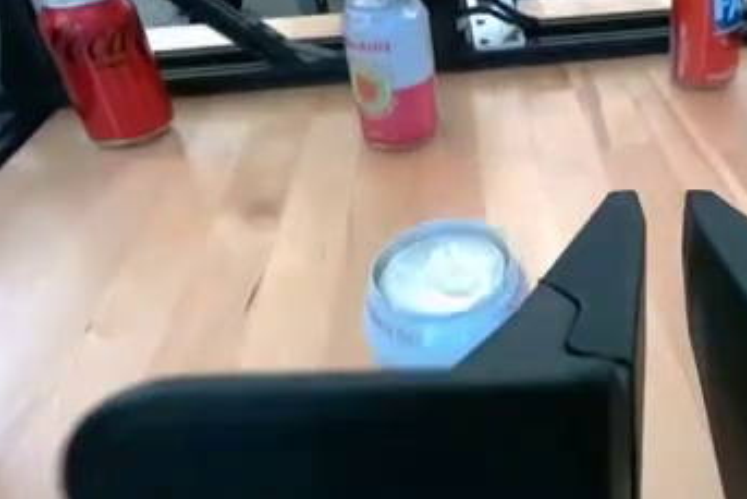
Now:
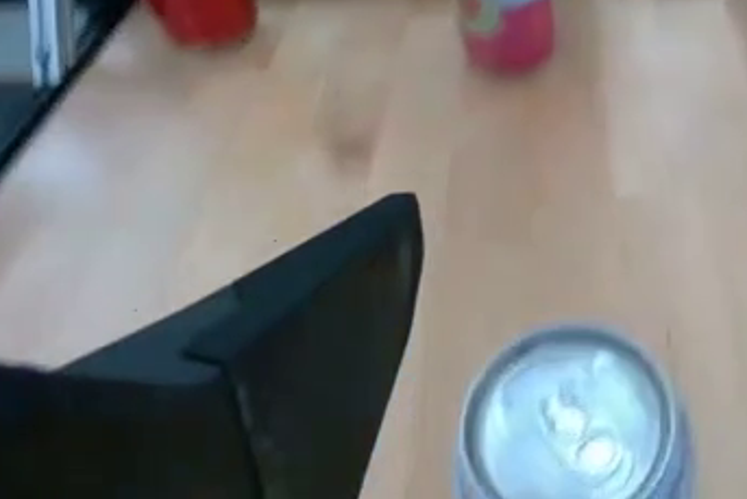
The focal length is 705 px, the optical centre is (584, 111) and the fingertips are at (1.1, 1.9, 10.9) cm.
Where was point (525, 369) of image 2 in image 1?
[416, 247]
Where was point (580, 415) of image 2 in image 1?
[451, 264]
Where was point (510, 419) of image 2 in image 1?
[405, 270]
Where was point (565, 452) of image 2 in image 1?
[440, 280]
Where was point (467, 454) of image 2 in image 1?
[375, 288]
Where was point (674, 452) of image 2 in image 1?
[512, 275]
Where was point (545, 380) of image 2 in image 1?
[428, 250]
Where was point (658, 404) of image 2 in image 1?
[502, 255]
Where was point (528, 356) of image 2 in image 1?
[418, 242]
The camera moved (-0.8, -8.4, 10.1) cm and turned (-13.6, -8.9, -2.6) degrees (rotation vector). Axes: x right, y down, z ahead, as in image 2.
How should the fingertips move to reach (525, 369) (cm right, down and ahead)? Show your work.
Same point in image 1: (416, 247)
Lens distortion: small
With the camera's turn undone = (416, 247) rotated by (13.6, 8.9, 2.6) degrees = (529, 72)
Shift in y = 72 - 369 = -297 px
Pixels from centre = 72 - 111 = -39 px
Depth = (focal length * move down - pixels from centre * move ahead) / shift = (705 * (-8.4) - (-39) * 10.1) / (-297) = (-5922 - (-393.9)) / (-297) = -5528.1 / (-297) = 18.6 cm
Right of the camera = (x - centre x) * depth / focal length = (525 - 584) * 18.6 / 705 = -1.6 cm
Down from the camera = (y - centre y) * depth / focal length = (369 - 111) * 18.6 / 705 = 6.8 cm
From the fingertips = (right, down, depth) - fingertips = (-1.6, 6.8, 18.6) - (1.1, 1.9, 10.9) = (-2.7, 4.9, 7.7) cm
Is that point where the fingertips would close? no
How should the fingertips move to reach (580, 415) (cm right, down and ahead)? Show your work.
Same point in image 1: (451, 264)
Lens distortion: small
With the camera's turn undone = (451, 264) rotated by (13.6, 8.9, 2.6) degrees = (561, 89)
Shift in y = 89 - 415 = -326 px
Pixels from centre = 89 - 111 = -22 px
Depth = (focal length * move down - pixels from centre * move ahead) / shift = (705 * (-8.4) - (-22) * 10.1) / (-326) = (-5922 - (-222.2)) / (-326) = -5699.8 / (-326) = 17.5 cm
Right of the camera = (x - centre x) * depth / focal length = (580 - 584) * 17.5 / 705 = -0.1 cm
Down from the camera = (y - centre y) * depth / focal length = (415 - 111) * 17.5 / 705 = 7.5 cm
From the fingertips = (right, down, depth) - fingertips = (-0.1, 7.5, 17.5) - (1.1, 1.9, 10.9) = (-1.2, 5.6, 6.6) cm
Is that point where the fingertips would close? no
